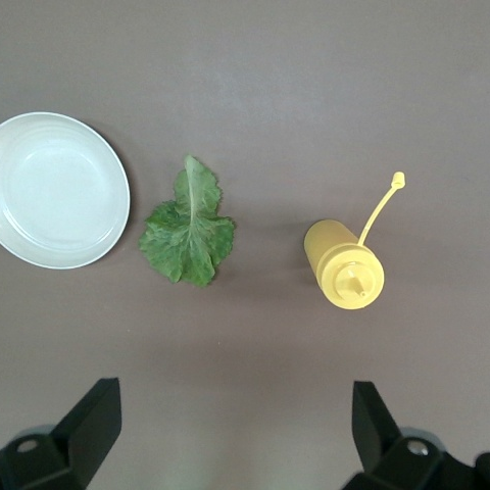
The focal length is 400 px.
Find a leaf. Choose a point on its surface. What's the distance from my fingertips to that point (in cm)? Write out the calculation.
Where the fingertips would meet: pixel (240, 390), depth ~ 16.4 cm
Leaf: pixel (186, 240), depth ~ 51.9 cm
Ahead = object depth - fingertip depth = 51.9 - 16.4 = 35.5 cm
Right of the fingertips ~ -9.5 cm
Down from the fingertips ~ -6.8 cm
Total distance = sqrt(ahead**2 + right**2 + down**2) = sqrt(35.5**2 + (-9.5)**2 + (-6.8)**2) = 37.4 cm
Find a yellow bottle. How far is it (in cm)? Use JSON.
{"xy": [349, 273], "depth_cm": 37.2}
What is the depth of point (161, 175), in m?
0.518
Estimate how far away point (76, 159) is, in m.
0.507
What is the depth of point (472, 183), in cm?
52.0
